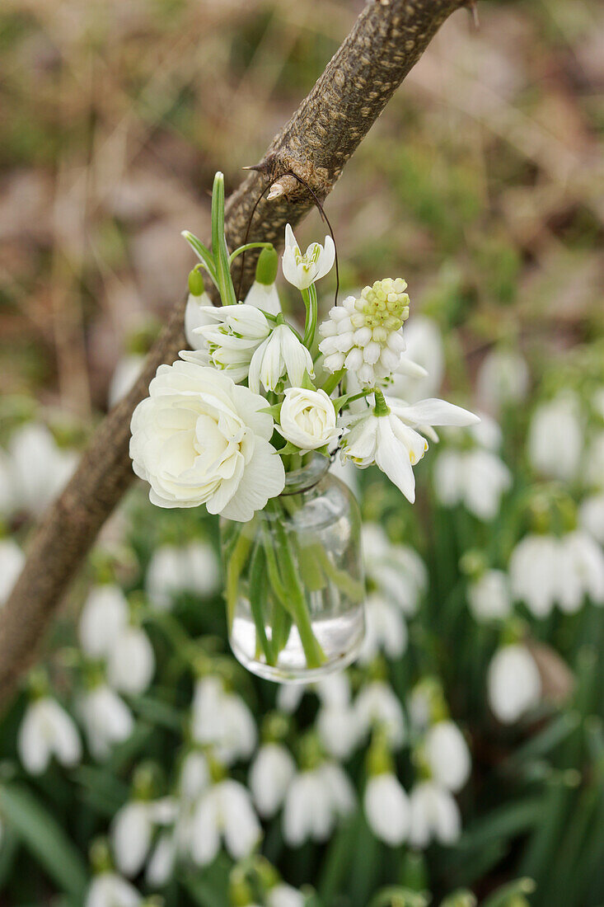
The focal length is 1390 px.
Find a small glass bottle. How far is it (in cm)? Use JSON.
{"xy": [297, 580], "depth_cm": 43.2}
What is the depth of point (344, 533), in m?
0.445
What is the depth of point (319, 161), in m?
0.390
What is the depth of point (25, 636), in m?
0.576
